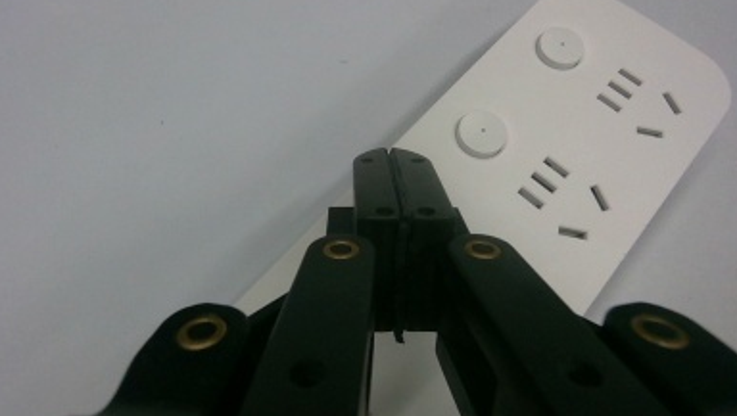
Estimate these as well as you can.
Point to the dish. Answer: Not in frame.
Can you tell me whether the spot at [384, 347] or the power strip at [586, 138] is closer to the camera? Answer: The spot at [384, 347].
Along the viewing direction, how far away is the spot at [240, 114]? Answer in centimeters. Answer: Around 15.9 centimeters.
